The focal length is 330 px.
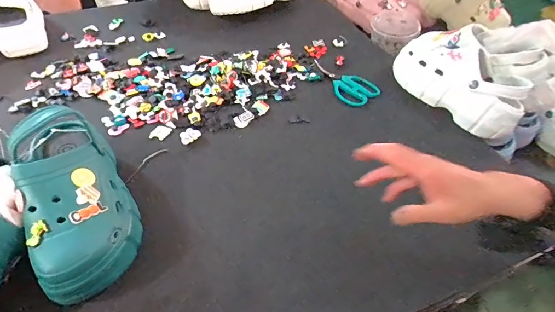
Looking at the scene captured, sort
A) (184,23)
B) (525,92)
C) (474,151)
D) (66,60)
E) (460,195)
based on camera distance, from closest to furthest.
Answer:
1. (460,195)
2. (525,92)
3. (474,151)
4. (66,60)
5. (184,23)

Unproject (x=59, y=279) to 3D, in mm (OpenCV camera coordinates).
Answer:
(-232, 132, 353)

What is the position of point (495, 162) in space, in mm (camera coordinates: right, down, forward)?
(417, 12, 634)

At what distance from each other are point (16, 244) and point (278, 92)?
48.1 cm

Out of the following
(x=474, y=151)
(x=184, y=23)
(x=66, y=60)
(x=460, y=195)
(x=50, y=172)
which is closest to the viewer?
(x=460, y=195)

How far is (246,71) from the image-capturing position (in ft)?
2.327

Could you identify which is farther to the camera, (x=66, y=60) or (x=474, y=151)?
(x=66, y=60)

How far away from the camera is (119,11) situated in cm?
91.2

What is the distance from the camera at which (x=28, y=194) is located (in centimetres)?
37.6

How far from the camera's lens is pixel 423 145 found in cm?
66.7

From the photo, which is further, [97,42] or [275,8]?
[275,8]

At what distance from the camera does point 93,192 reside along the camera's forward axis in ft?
1.325

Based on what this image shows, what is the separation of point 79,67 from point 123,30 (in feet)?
0.612

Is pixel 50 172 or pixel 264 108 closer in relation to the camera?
pixel 50 172

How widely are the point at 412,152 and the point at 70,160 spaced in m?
0.412

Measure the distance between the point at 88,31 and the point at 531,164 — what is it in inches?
41.10

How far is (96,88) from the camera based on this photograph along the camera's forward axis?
2.162 feet

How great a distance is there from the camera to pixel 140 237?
436mm

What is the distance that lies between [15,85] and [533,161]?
3.491 feet

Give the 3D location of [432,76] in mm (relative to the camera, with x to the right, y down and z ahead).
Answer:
(297, -153, 634)

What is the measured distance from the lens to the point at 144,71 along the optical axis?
703mm

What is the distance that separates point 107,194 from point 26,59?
0.549 m

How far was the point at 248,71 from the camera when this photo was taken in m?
0.711
